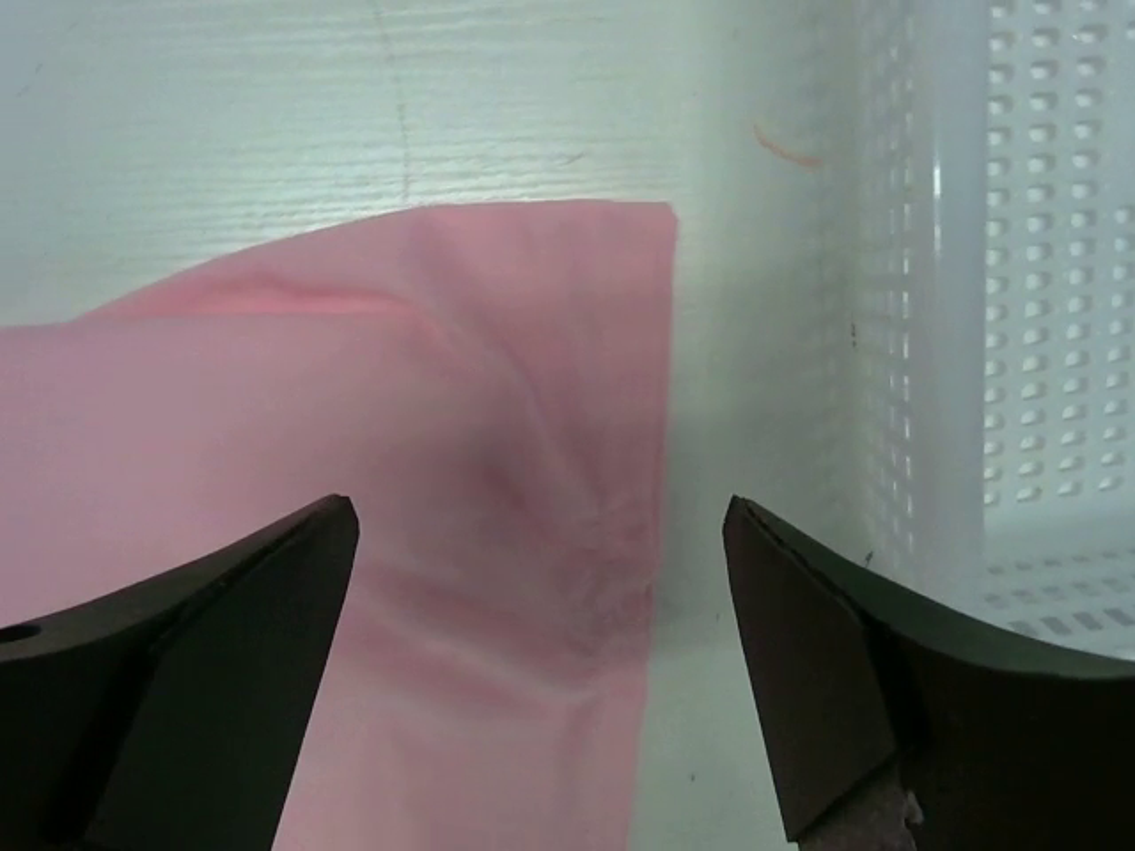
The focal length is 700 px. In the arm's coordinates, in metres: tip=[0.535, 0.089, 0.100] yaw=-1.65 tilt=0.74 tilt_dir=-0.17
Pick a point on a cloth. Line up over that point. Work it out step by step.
Cloth: pixel (451, 367)
Where the gripper would land: (527, 447)
Offset right in the picture ~ -0.025 m
Offset up in the picture ~ 0.027 m
Picture right, in the arm's axes = (cos(yaw), sin(yaw)) = (cos(-1.65), sin(-1.65)) = (-0.079, -0.997)
Picture up, in the arm's axes = (-sin(yaw), cos(yaw)) = (0.997, -0.079)
Move = offset right * picture right + offset up * picture up = -0.025 * (-0.079, -0.997) + 0.027 * (0.997, -0.079) = (0.029, 0.023) m
Goal = tip + move = (0.535, 0.089) + (0.029, 0.023) = (0.564, 0.112) m
Length of the move = sqrt(0.029**2 + 0.023**2) = 0.037 m
Lined up before moving (within 0.02 m)? 0.037 >= 0.02, so no
